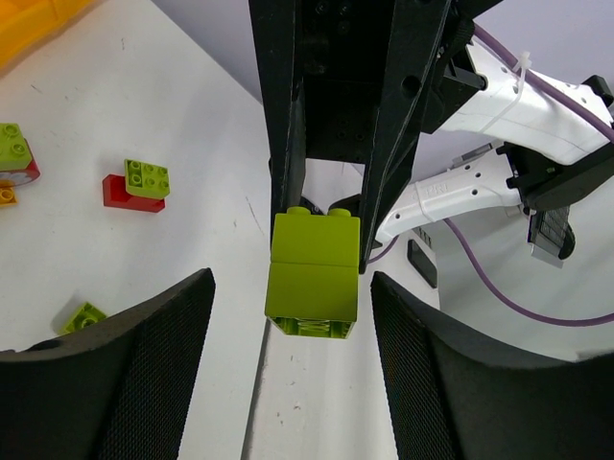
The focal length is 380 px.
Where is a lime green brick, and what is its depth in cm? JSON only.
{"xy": [146, 179], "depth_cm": 39.3}
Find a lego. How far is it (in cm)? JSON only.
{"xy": [88, 315], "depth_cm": 35.1}
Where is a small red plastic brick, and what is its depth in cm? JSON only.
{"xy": [116, 196], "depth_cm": 40.5}
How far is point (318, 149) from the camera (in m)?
0.20
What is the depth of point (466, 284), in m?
1.39
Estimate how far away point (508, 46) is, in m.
0.61
